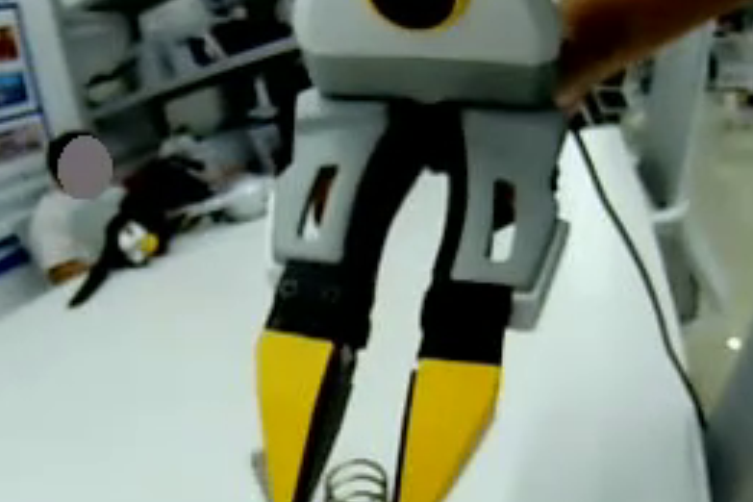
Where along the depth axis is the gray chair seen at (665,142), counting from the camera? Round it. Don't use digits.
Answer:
one hundred four centimetres
